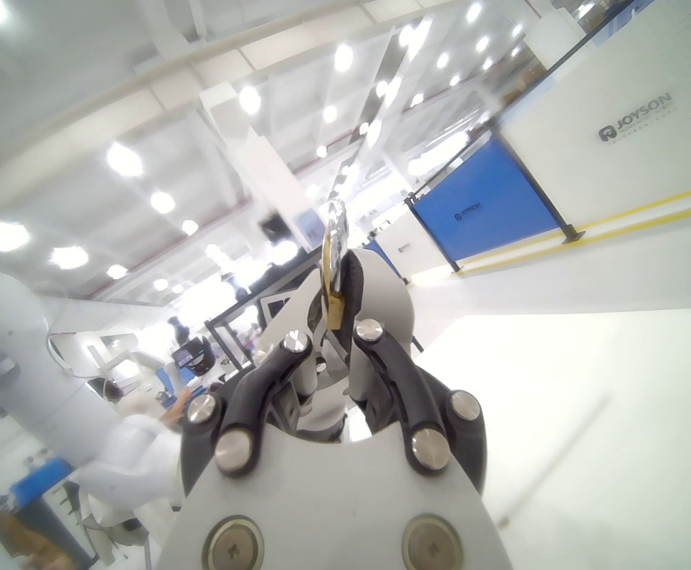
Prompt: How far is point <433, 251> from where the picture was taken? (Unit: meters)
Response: 3.5 m

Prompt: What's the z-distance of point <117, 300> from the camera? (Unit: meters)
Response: 4.6 m

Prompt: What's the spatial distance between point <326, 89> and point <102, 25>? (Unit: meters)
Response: 2.4 m

